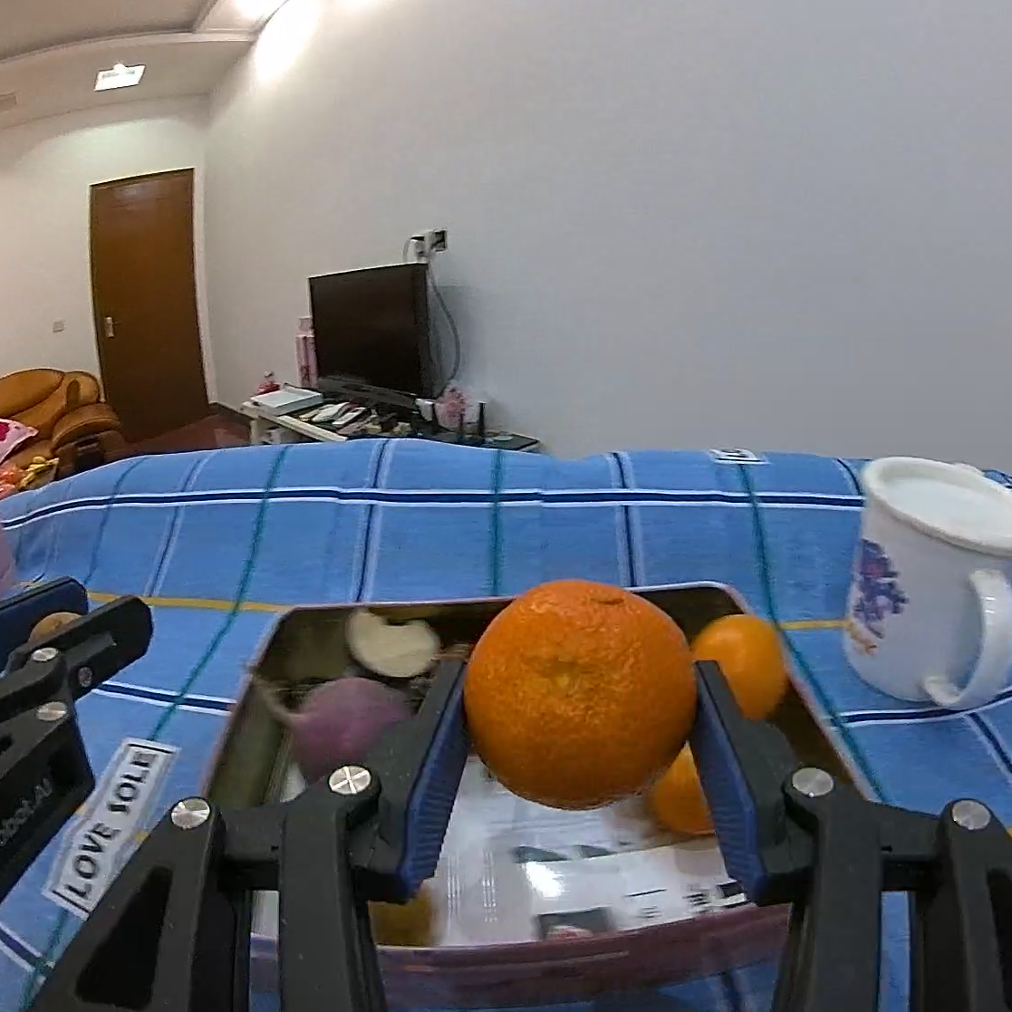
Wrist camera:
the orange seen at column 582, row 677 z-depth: 0.094 m
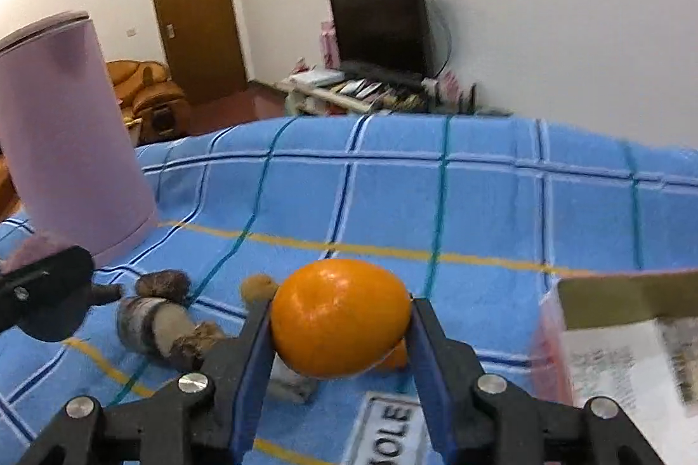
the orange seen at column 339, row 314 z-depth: 0.098 m
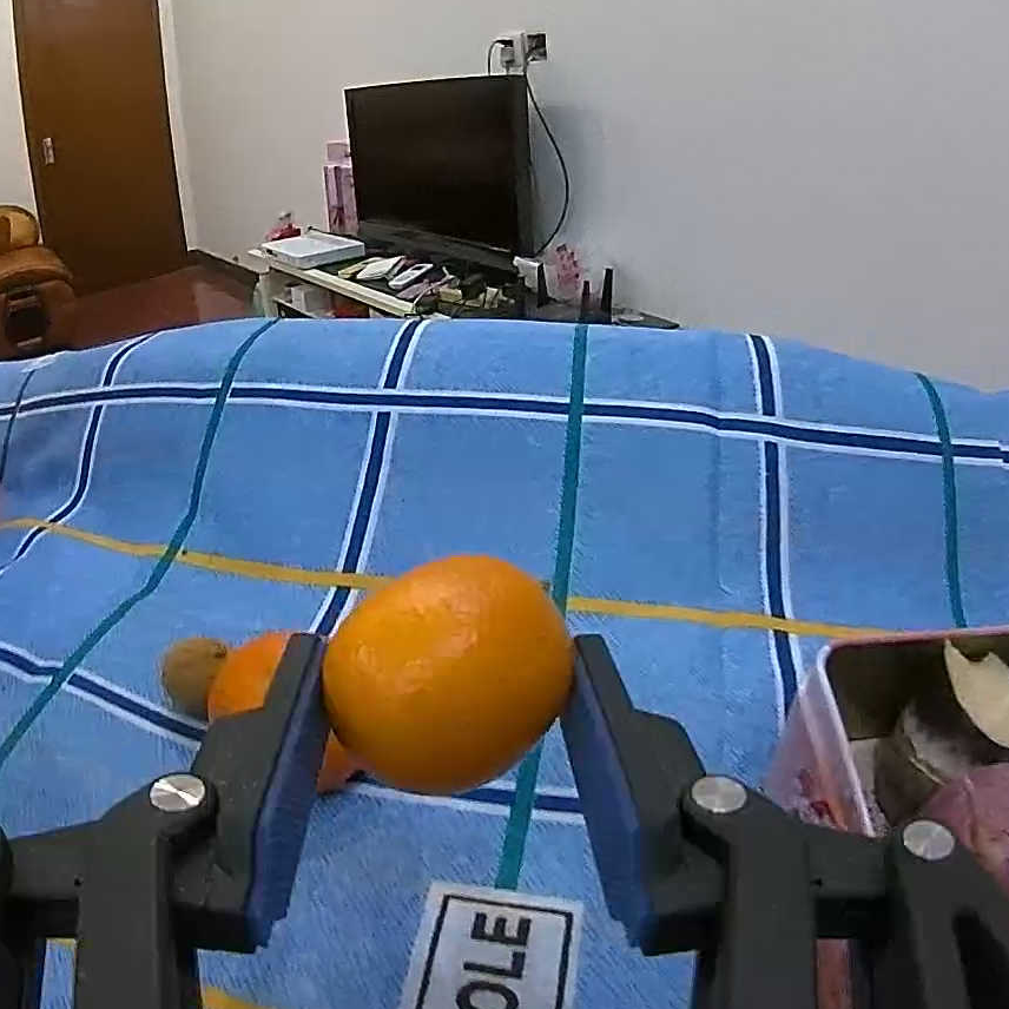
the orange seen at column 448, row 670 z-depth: 0.098 m
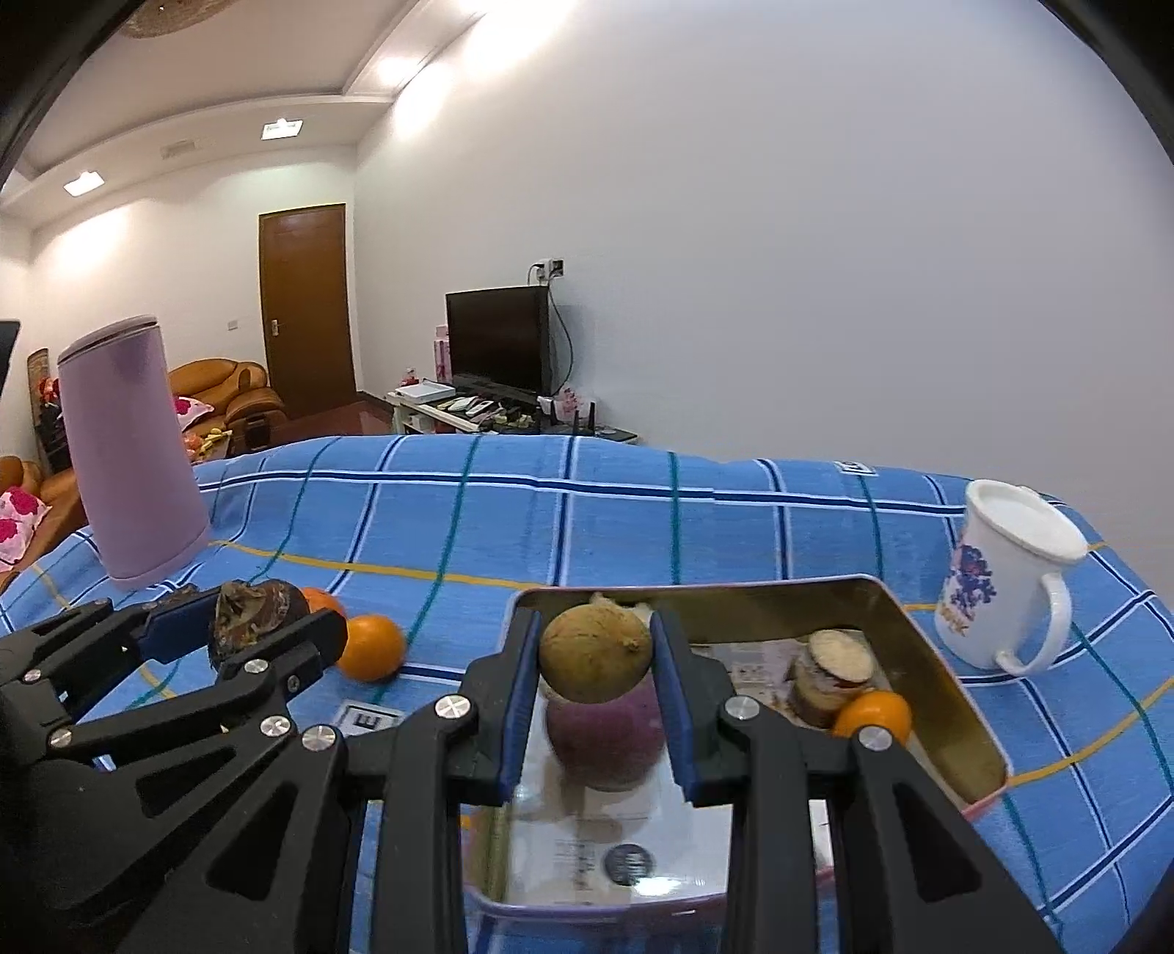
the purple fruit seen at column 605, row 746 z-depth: 0.141 m
